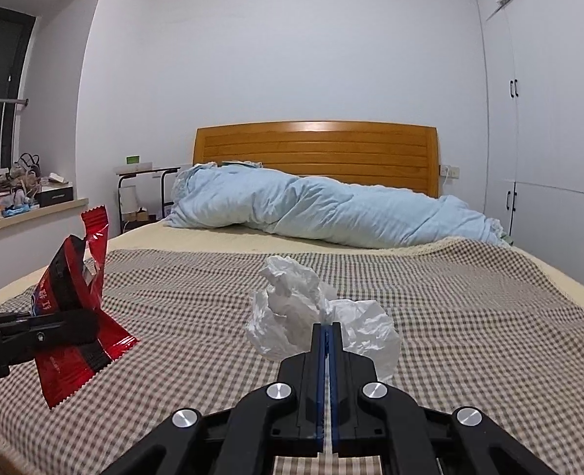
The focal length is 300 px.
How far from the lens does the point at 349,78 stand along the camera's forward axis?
1.973m

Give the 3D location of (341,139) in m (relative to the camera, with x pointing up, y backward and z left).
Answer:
(0.686, -2.006, -0.331)

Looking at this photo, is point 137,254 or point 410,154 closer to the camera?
point 137,254

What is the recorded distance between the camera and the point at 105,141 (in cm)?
181.5

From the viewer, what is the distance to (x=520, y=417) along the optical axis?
0.228 metres

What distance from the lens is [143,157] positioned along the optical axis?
226.5 centimetres

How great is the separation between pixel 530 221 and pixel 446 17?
175.6cm

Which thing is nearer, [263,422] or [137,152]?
[263,422]

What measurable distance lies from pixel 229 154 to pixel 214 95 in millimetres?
527

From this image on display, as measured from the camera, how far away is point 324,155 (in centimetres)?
204.0

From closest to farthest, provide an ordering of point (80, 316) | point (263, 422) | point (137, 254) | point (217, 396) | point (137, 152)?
point (263, 422) < point (80, 316) < point (217, 396) < point (137, 254) < point (137, 152)

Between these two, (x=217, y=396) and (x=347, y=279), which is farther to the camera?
(x=347, y=279)

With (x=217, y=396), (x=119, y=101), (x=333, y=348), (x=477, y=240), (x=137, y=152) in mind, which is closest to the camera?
(x=333, y=348)

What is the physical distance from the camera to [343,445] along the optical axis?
2.53 inches

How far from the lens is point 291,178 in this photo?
1330 mm

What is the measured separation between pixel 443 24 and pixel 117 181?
279.7 cm

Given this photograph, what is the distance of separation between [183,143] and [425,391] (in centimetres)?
238.1

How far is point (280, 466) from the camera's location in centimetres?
22.0

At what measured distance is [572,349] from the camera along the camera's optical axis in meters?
0.311

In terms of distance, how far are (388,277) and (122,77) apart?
239.7 cm

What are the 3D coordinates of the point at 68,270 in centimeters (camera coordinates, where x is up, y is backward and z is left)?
(-1.5, -12.9, 12.1)

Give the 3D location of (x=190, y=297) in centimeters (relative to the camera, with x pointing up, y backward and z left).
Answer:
(-12.6, -61.7, 22.2)

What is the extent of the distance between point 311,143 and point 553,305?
182.9cm
